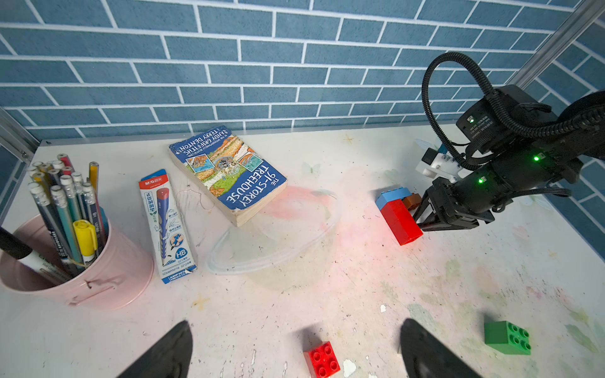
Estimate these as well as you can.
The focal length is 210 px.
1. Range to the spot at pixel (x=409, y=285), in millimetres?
368 millimetres
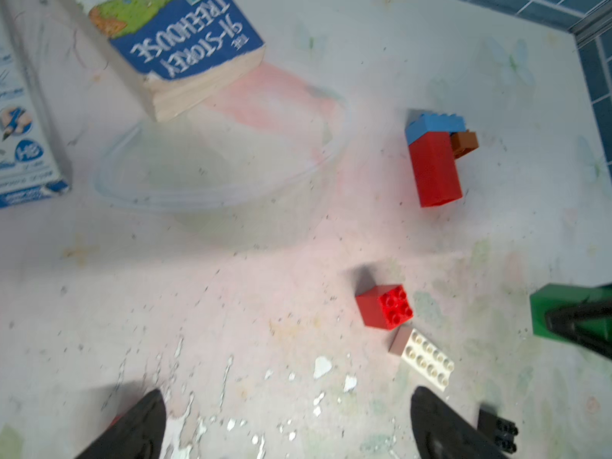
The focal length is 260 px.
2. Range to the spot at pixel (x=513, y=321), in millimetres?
358 millimetres
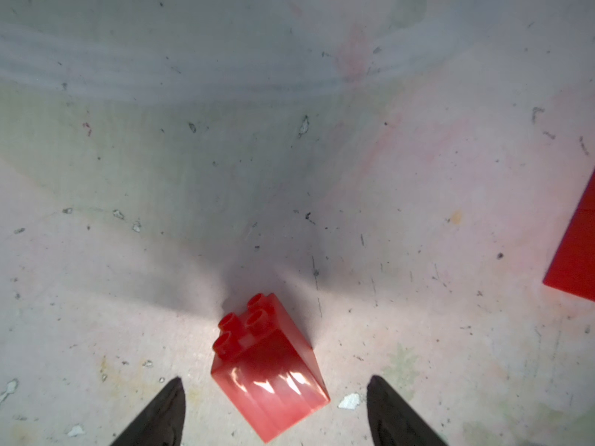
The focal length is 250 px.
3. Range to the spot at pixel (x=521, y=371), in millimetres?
148 millimetres
